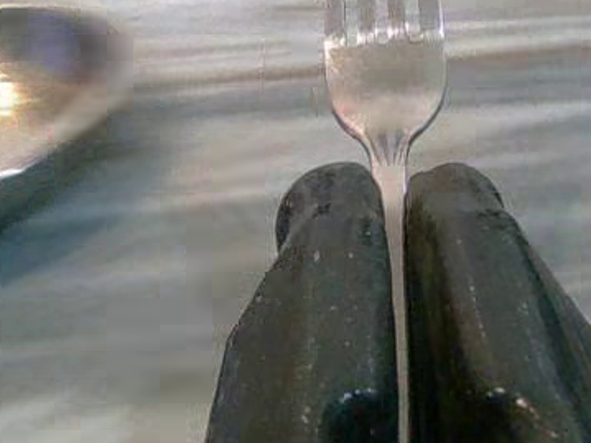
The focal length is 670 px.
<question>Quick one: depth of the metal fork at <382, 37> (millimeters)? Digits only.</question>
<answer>127</answer>
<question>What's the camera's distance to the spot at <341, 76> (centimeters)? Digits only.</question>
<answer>12.6</answer>
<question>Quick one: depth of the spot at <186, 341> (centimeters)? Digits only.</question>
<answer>17.0</answer>
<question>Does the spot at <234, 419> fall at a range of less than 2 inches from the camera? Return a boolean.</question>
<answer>False</answer>
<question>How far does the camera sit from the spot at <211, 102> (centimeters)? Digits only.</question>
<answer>26.3</answer>
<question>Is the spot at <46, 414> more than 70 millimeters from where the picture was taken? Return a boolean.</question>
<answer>True</answer>
